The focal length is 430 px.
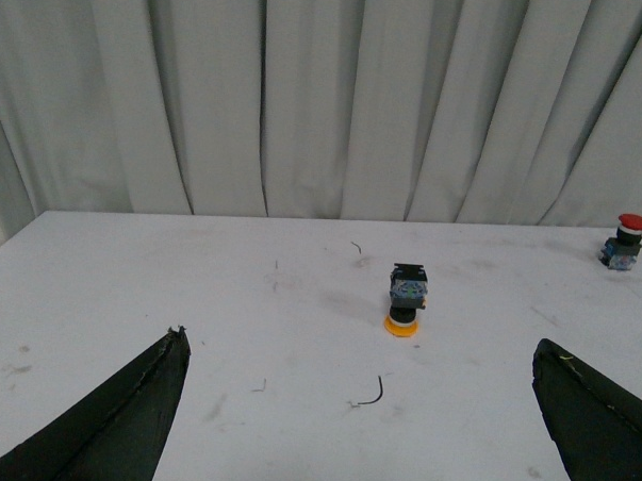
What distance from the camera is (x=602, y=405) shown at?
3.08 inches

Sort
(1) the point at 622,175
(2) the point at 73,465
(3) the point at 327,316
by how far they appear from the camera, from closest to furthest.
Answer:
1. (2) the point at 73,465
2. (3) the point at 327,316
3. (1) the point at 622,175

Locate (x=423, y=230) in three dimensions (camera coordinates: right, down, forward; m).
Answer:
(0.164, -0.016, 0.686)

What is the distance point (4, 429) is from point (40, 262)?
0.274 meters

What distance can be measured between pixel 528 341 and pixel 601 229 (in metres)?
0.367

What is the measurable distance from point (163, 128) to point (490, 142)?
0.462m

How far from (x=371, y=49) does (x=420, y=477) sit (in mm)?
468

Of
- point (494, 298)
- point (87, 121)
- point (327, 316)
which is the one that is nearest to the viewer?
point (327, 316)

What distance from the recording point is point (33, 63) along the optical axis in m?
0.545

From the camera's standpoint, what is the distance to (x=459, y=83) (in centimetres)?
56.1

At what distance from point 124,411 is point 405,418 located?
350mm

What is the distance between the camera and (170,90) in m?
0.573

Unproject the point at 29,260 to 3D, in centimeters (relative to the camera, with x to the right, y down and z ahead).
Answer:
(-39.4, 2.7, 56.4)

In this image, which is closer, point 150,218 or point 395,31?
point 395,31

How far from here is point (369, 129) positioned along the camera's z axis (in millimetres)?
591

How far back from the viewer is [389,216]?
0.689 metres

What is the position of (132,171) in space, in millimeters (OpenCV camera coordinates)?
(-283, -103, 633)

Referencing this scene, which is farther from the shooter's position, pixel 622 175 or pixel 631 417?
pixel 622 175

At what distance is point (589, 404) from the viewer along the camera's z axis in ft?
0.267

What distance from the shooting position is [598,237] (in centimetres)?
69.1

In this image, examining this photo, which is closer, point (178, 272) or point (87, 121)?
point (178, 272)

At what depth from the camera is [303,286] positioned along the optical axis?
54.1 cm

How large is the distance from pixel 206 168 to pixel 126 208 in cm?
16.2
